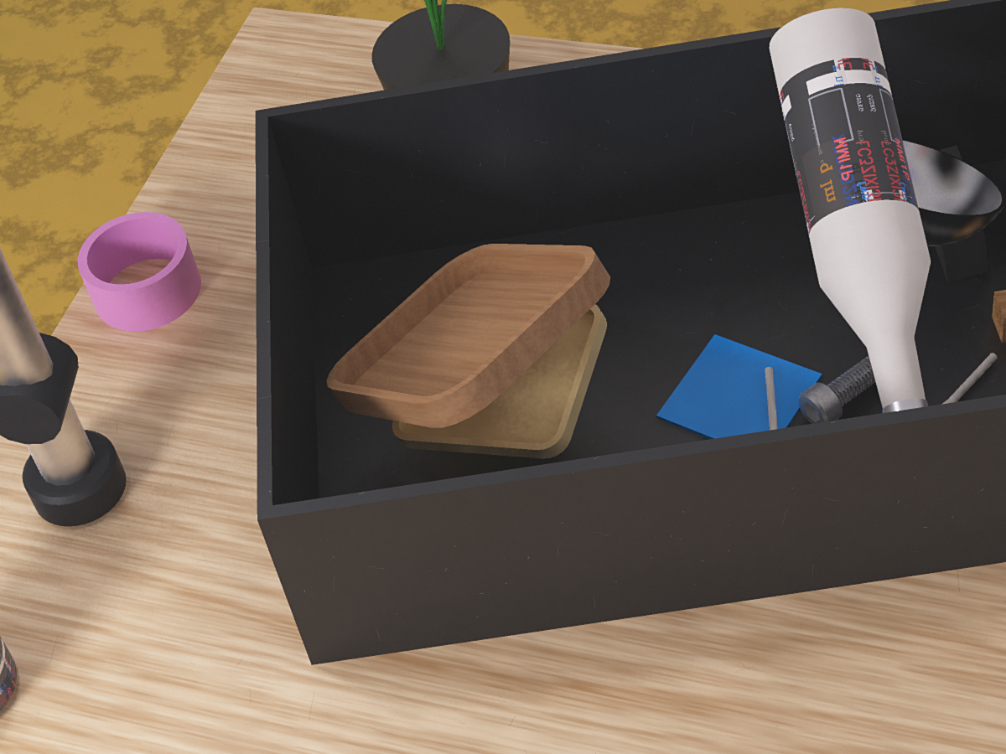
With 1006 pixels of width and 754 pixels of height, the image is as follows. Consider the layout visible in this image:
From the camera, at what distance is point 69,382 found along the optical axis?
4.489 ft

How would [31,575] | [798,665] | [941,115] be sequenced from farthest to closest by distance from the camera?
[941,115] > [31,575] > [798,665]

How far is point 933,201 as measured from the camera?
1.449m

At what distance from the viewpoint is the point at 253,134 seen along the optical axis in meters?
1.713

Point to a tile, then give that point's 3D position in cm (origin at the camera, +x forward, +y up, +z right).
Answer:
(735, 391), at (143.6, -1.1, 17.6)

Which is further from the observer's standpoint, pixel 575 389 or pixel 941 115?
pixel 941 115

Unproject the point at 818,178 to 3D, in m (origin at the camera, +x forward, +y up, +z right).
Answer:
(1.294, 0.135, 0.215)

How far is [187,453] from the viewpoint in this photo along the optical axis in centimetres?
147.3

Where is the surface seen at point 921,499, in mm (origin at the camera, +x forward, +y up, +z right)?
(1250, -81, 275)

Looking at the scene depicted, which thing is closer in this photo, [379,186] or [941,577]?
[941,577]

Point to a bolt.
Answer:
(836, 393)

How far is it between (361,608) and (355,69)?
64.7cm

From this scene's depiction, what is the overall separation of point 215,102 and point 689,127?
0.482 metres

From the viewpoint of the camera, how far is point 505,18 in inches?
109.88

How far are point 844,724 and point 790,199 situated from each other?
49.3 centimetres

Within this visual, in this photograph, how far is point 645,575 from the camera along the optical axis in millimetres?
1285

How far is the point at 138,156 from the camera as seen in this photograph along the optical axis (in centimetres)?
269.1

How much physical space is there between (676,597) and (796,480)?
14.0 cm

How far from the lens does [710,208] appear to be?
157.3 cm
